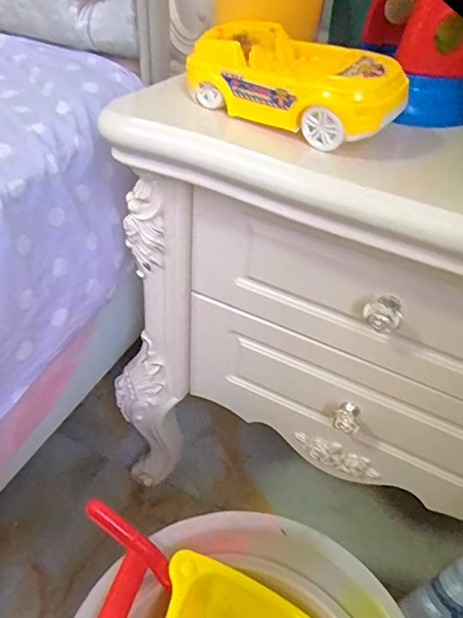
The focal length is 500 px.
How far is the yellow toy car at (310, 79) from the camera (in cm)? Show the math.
Opposite edges: (188, 55), (398, 116)
Actual span ≈ 18.0 cm
Apparent span = √((398 - 188)² + (116 - 55)²) = 219 px
Depth = focal length · actual span / apparent span = 500 · 18.0 / 219 = 41.1 cm
